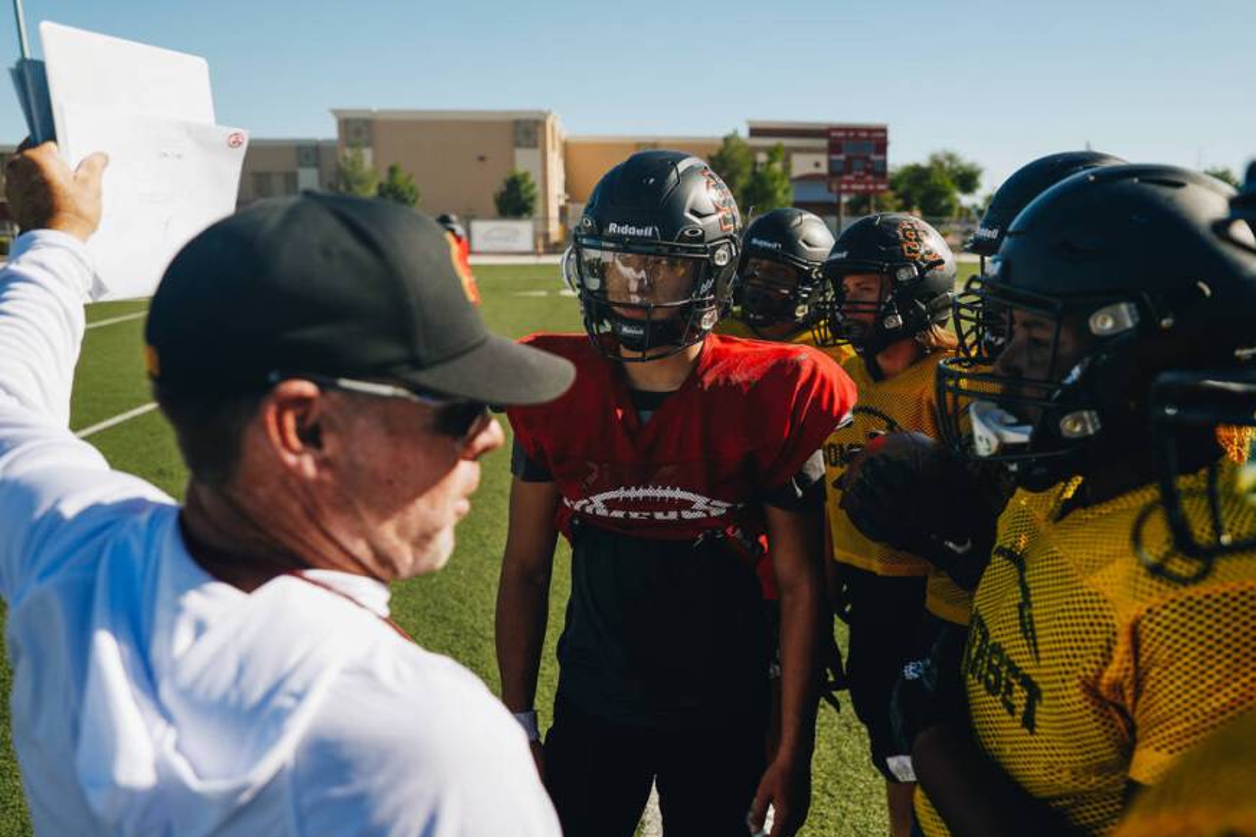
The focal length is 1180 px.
camera to the black football helmet located at column 1111, row 320 longer than camera to the black baseball cap? Answer in JSON. Answer: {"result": true}
Compute the depth of the dark sunglasses in camera coordinates. Use cm. Answer in JSON. Answer: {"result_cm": 73.3}
In terms of distance to the camera, which is greater: the spot at pixel column 298, row 268 or the black football glove located at column 923, row 503? Answer in JSON. Answer: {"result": "black football glove located at column 923, row 503"}
